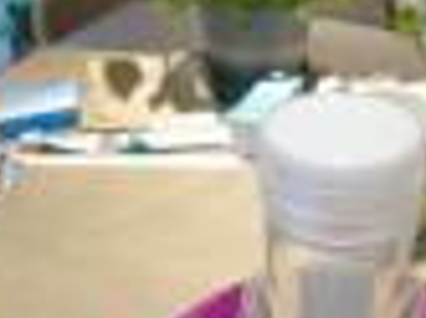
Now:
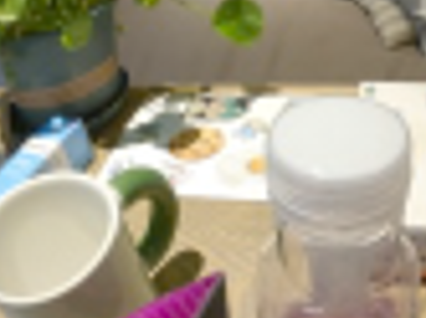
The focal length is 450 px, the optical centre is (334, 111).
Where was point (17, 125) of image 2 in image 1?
[217, 77]
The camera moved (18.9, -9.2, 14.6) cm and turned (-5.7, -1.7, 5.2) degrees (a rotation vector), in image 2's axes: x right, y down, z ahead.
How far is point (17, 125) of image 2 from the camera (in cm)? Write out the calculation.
Same point in image 1: (217, 77)
Lens distortion: too large to triangulate
Estimated depth ≈ 36.3 cm
